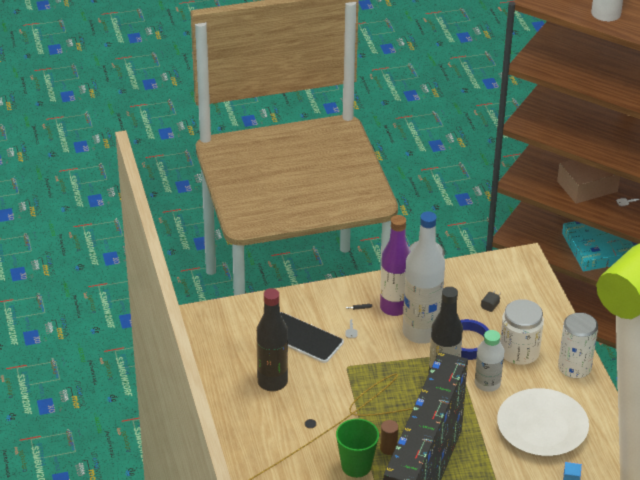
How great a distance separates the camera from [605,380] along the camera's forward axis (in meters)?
3.542

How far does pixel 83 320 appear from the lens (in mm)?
4820

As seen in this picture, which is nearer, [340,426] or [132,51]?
[340,426]

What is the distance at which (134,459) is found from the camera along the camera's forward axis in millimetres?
4452

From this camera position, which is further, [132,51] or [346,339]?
[132,51]

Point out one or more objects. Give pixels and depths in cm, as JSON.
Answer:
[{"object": "plate", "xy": [543, 421], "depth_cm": 345.3}, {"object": "cube", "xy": [572, 471], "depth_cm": 332.4}]

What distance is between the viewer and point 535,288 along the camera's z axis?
147.20 inches

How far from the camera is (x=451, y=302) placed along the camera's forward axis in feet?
11.111

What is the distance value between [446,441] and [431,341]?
0.241 meters

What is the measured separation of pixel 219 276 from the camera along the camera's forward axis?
495.4cm

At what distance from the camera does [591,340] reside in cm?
348.0

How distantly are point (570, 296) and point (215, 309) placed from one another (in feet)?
4.888

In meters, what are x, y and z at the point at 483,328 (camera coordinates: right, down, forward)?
(0.326, 0.177, 3.615)

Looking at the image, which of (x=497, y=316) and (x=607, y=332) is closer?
(x=497, y=316)

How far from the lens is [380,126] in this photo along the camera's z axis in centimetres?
546.2

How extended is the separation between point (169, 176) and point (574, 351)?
2.049 m

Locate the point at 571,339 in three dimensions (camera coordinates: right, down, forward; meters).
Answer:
(0.483, 0.191, 3.478)

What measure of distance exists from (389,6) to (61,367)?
1.894m
